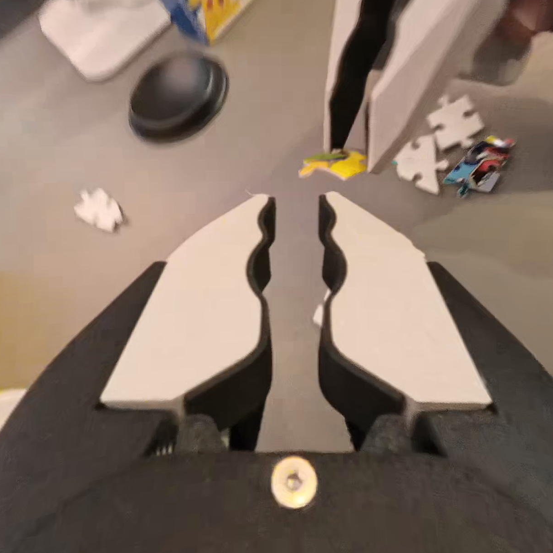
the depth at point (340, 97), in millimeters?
138 millimeters.
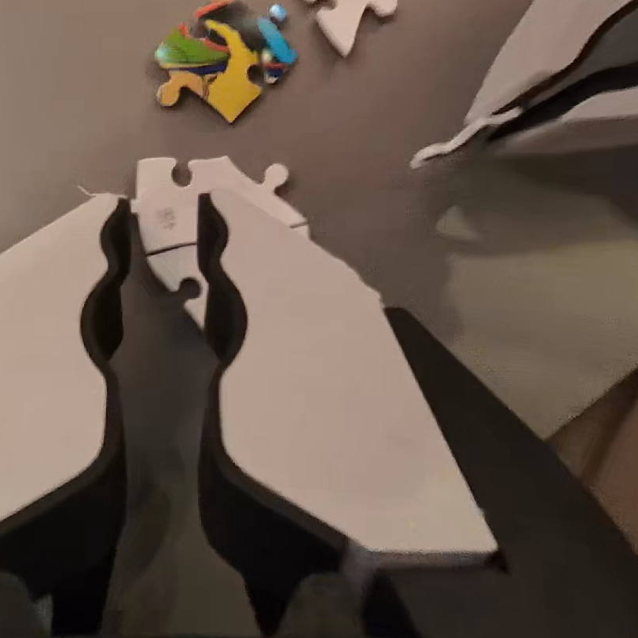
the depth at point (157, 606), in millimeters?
149 millimeters.
